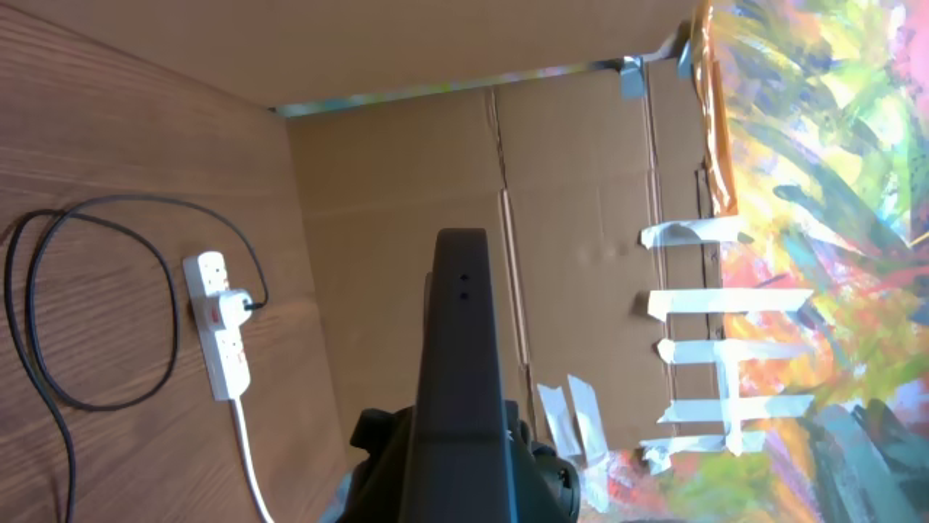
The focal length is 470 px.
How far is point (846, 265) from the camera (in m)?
0.95
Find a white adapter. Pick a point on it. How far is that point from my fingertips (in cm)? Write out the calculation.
Where the fingertips would meet: at (461, 429), depth ≈ 9.5 cm
White adapter: at (221, 313), depth ≈ 61.4 cm
Ahead = object depth - fingertip depth = 61.4 - 9.5 = 51.9 cm
Right of the fingertips ≈ -31.9 cm
Down from the fingertips ≈ 3.3 cm
Distance = sqrt(ahead^2 + right^2 + down^2) = sqrt(51.9^2 + (-31.9)^2 + 3.3^2) = 61.0 cm
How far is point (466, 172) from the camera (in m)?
0.98
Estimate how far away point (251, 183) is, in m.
0.83
